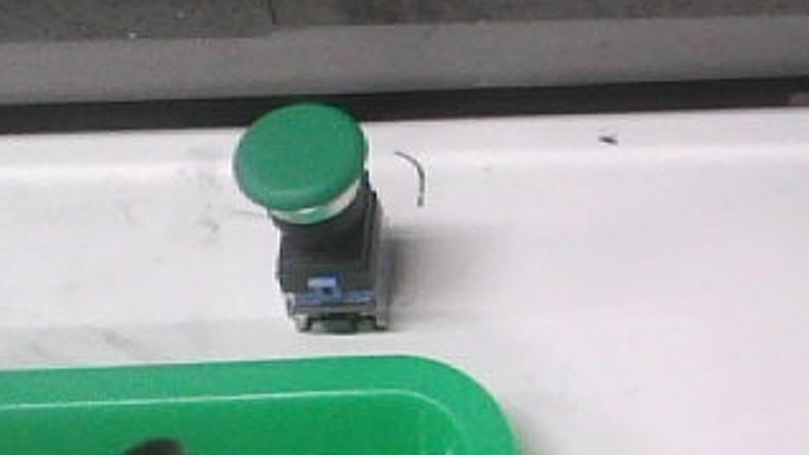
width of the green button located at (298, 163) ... 4 cm.
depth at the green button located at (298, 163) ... 36 cm.
